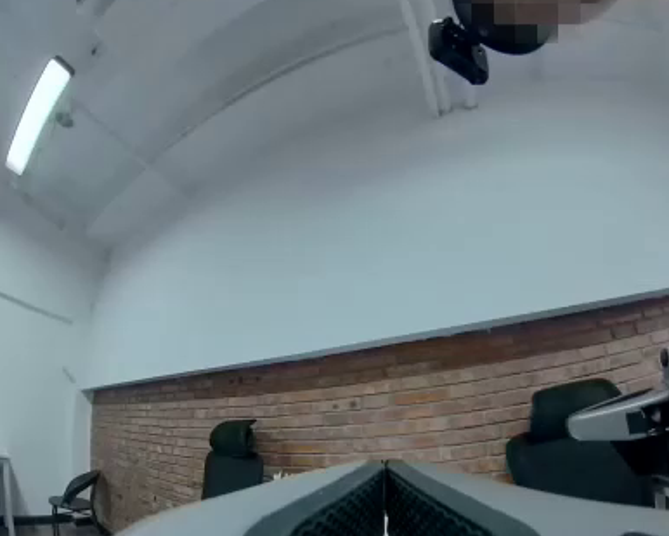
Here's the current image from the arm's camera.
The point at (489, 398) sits 77.8 centimeters from the camera.
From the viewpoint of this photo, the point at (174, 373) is 141.5 centimeters away.
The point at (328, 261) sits 126.4 centimeters from the camera.
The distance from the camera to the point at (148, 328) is 178.3 centimeters.
